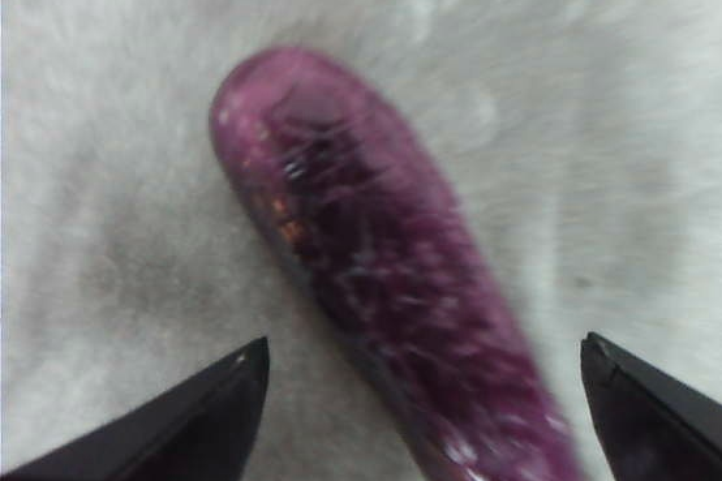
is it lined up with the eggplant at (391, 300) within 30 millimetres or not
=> yes
